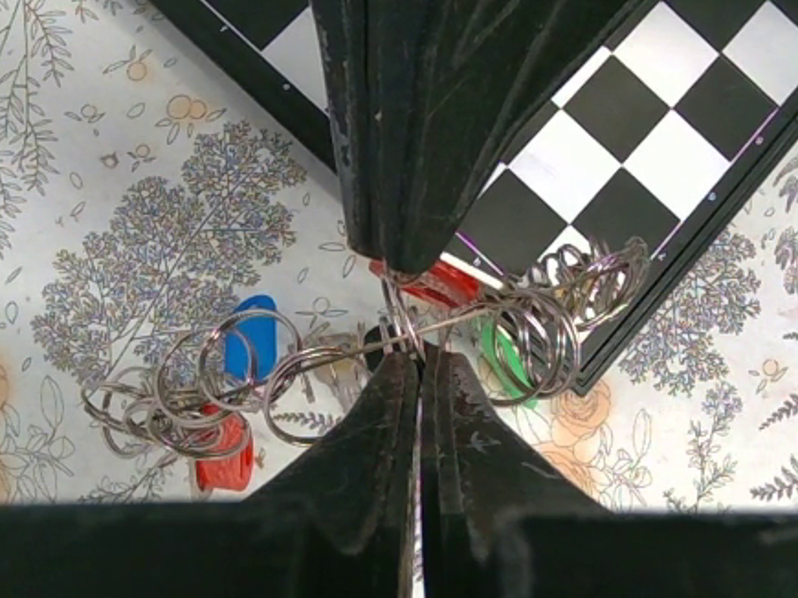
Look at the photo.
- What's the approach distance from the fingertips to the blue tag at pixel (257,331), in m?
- Estimated 0.110 m.
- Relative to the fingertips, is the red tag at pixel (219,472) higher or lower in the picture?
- In the picture, the red tag at pixel (219,472) appears lower than the fingertips.
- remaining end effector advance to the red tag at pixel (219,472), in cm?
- 6.1 cm from the fingertips.
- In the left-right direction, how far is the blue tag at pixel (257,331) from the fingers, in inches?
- 2.9 in to the left, approximately.
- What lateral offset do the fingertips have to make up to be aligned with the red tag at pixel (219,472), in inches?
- 3.5 in to the left, roughly.
